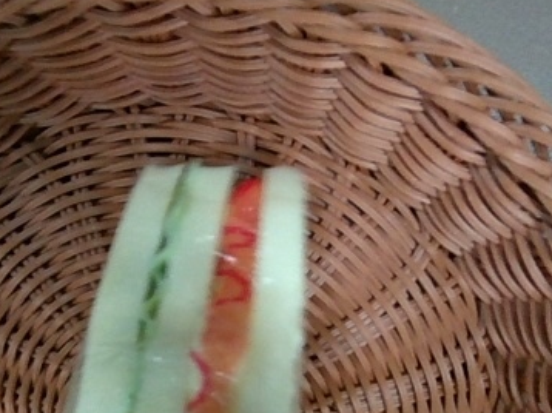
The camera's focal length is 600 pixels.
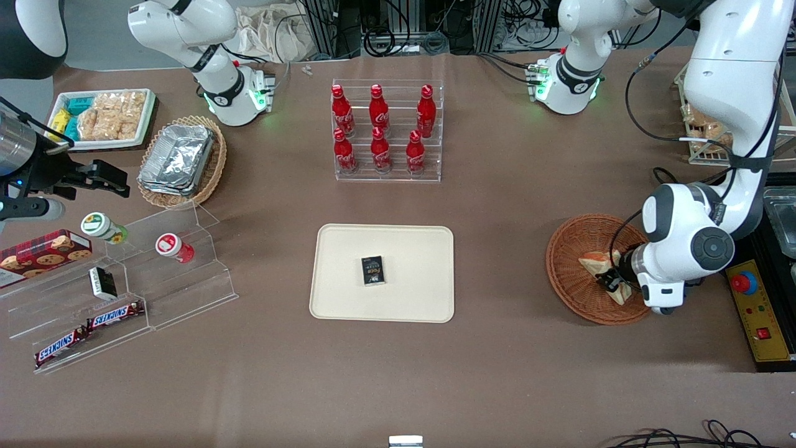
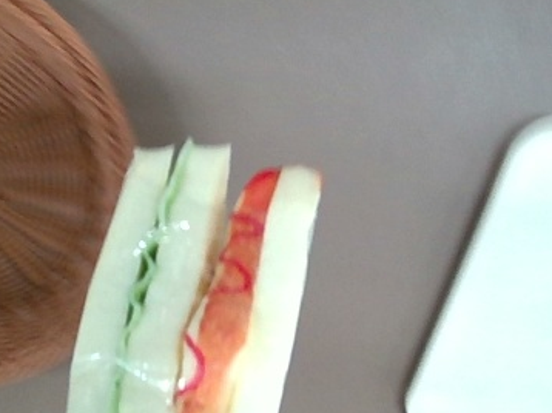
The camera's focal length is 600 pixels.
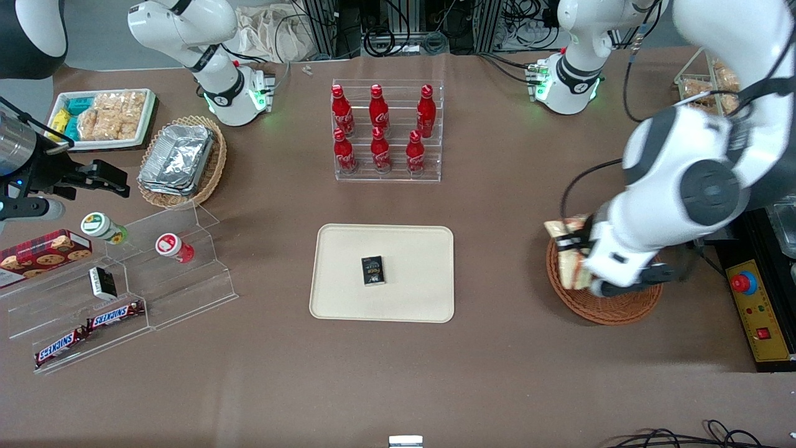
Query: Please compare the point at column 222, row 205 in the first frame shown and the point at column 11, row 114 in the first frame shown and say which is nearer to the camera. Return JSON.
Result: {"answer": "point at column 222, row 205 in the first frame shown"}
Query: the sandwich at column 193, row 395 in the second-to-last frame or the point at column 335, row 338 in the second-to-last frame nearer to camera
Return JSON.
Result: {"answer": "sandwich at column 193, row 395 in the second-to-last frame"}
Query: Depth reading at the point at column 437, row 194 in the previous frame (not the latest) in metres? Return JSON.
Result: {"answer_m": 0.446}
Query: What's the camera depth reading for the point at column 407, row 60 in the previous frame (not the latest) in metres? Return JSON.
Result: {"answer_m": 0.424}
